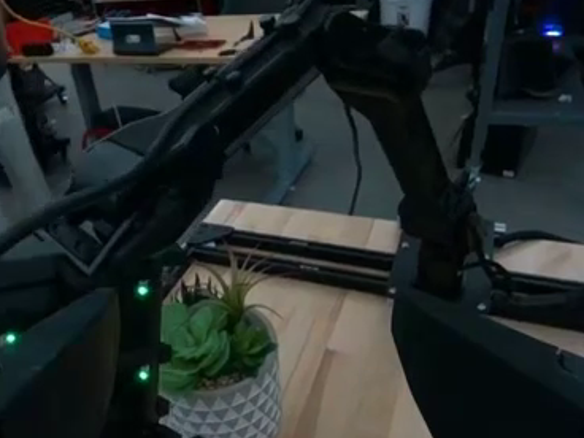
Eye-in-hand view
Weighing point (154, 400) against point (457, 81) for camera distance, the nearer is point (154, 400).
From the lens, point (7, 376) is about 0.06 m away.
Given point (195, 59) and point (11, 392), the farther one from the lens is point (195, 59).
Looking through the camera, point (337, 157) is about 3.01 m away.
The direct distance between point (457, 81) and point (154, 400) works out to 4.00 m.
